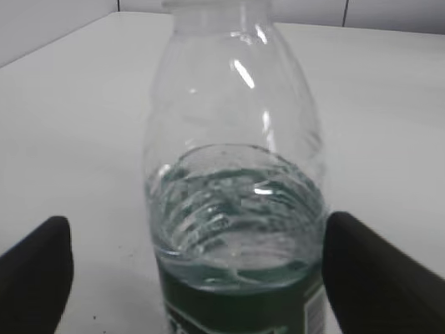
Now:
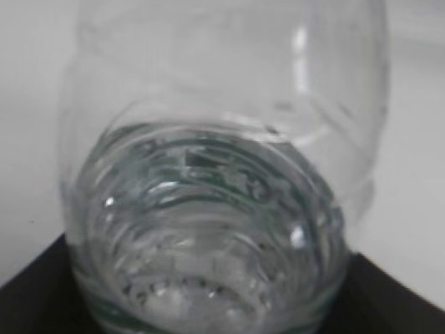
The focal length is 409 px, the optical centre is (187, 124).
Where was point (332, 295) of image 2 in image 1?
on the gripper
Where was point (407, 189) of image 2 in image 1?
out of view
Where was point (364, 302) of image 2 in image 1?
on the gripper
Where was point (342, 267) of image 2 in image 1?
on the gripper
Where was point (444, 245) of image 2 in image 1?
out of view
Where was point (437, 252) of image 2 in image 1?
out of view
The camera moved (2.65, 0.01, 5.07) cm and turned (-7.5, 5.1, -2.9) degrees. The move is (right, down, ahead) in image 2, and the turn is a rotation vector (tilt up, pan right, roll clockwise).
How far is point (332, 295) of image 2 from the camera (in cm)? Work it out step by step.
Same point in image 1: it moves with the camera, so can't triangulate
Depth by eye: about 8.9 cm
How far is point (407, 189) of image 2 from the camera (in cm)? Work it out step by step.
Same point in image 1: out of view, so can't triangulate
Depth by eye: about 20.0 cm
